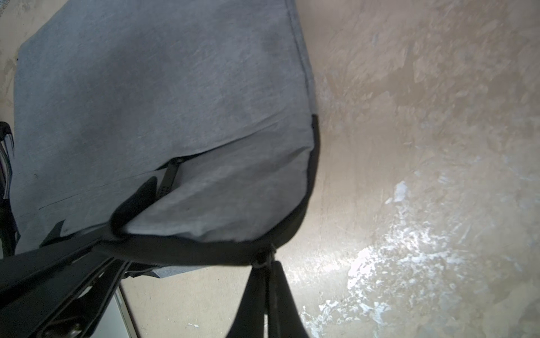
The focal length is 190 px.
> How much distance separates the camera from the point at <374, 299> (inches)?
6.6 inches
> Judge whether the point at <375, 240> lies more than 5 inches away from the camera. Write 1 for yes and 0 for no.
1
> Which would the camera see as farther away: the point at <449, 49> or the point at <159, 286>?
the point at <159, 286>
> If I'm looking through this camera, how far away is the point at <186, 13> (inches)?
6.4 inches
> How far back from the lens is the point at <413, 60> (inches)?
5.8 inches
> The point at <316, 309> closer than 5.6 inches to the lens? Write 1 for yes and 0 for no.
0
